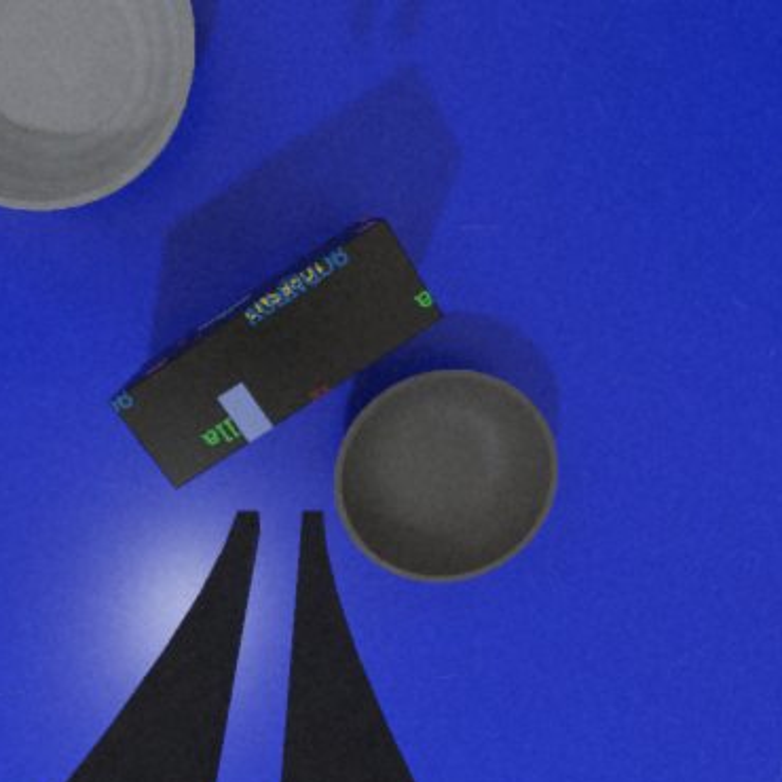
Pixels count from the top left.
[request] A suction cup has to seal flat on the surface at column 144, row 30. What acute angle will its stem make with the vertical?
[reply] 34°
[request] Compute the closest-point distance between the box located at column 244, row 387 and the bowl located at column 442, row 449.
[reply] 21 mm
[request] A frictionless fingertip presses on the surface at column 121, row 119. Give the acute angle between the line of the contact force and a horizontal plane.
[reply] 59°
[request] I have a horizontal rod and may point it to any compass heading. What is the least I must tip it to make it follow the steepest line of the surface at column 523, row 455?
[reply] 50°
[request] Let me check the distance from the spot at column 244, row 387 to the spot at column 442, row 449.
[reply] 110 mm
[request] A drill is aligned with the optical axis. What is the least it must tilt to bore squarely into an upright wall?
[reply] 74°
